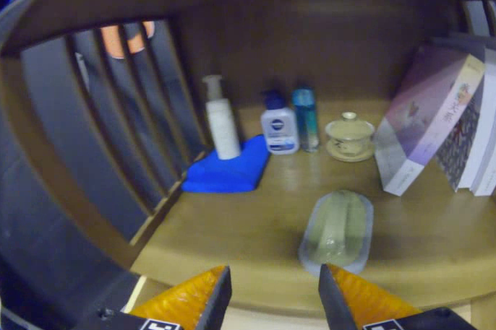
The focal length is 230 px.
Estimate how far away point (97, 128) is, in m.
0.218
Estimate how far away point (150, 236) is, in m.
0.301
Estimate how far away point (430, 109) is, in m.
0.229
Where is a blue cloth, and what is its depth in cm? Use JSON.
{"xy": [217, 175], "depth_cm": 37.0}
